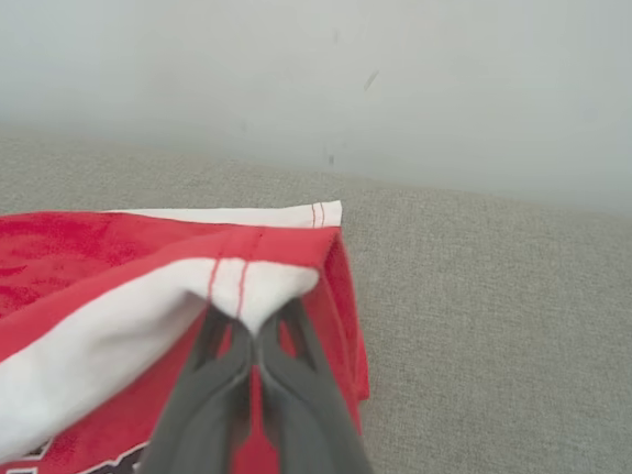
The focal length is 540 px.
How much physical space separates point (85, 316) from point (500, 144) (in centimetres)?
44.1

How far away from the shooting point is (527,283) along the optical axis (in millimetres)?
313

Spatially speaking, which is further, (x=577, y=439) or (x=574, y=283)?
(x=574, y=283)

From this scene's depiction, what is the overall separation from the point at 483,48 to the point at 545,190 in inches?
5.97

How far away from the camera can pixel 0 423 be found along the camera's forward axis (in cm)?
10.5

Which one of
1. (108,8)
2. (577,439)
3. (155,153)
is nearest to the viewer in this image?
(577,439)

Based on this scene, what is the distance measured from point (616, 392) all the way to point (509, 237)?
11.0 centimetres

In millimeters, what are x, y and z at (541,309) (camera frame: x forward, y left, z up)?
(300, -120, -39)

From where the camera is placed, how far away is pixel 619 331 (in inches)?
11.51

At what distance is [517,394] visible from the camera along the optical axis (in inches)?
10.22

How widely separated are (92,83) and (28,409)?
49.0 cm

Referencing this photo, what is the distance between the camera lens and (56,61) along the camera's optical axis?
20.32 inches

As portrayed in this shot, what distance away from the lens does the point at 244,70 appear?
0.482 metres

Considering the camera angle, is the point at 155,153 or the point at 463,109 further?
the point at 463,109

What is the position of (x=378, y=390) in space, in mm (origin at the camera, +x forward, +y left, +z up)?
(255, -29, -72)

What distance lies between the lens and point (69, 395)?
10.7 cm

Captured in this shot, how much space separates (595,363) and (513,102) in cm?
24.8

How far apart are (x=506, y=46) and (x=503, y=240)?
0.171 meters

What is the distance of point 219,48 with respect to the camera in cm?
47.2

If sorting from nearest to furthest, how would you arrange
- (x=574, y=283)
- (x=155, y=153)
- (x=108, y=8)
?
(x=574, y=283), (x=155, y=153), (x=108, y=8)

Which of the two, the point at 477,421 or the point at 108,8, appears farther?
the point at 108,8

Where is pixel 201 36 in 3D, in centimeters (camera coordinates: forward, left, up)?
(46.6, 10.1, 17.6)

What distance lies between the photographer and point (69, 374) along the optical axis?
105mm
